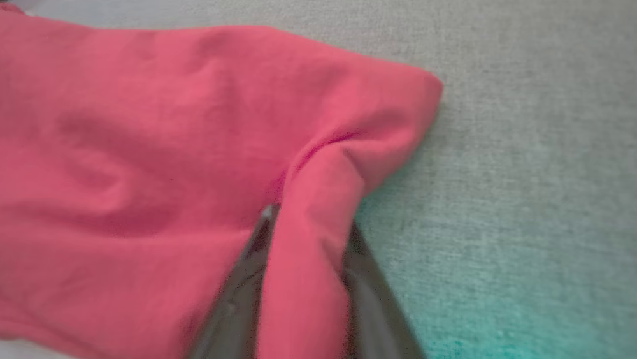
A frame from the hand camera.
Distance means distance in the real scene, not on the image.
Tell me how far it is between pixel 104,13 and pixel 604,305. 13.3 inches
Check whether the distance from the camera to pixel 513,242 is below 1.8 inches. No
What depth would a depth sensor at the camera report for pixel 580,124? 3.9 inches
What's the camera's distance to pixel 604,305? 2.9 inches
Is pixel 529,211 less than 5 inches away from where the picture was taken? Yes
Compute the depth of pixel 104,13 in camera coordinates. 9.6 inches
